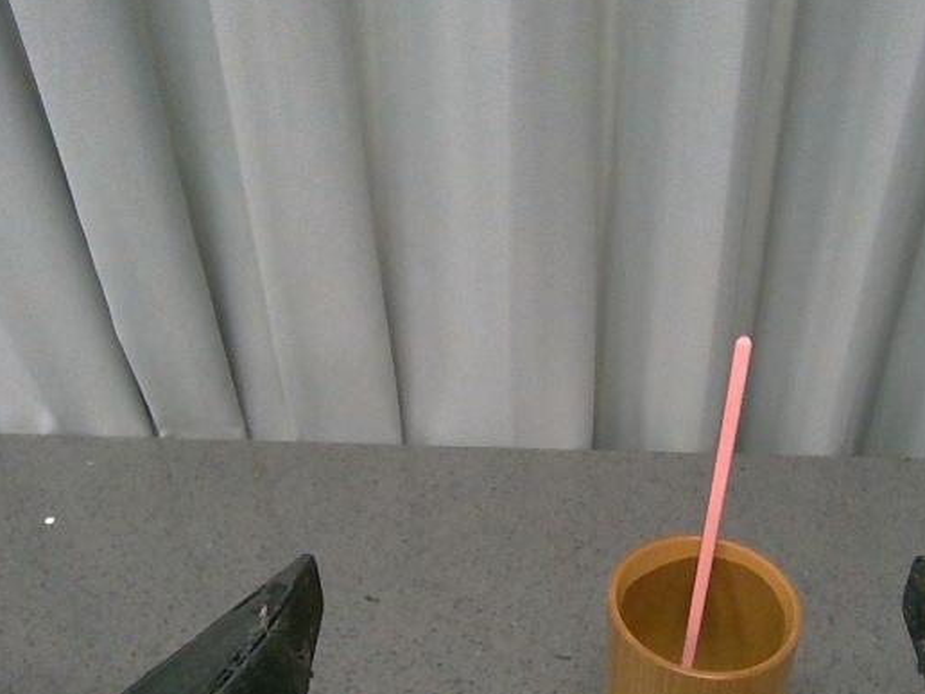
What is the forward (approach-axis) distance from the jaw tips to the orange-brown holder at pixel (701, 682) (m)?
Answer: 0.108 meters
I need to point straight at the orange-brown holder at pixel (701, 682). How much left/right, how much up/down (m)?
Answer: 0.053 meters right, 0.154 meters down
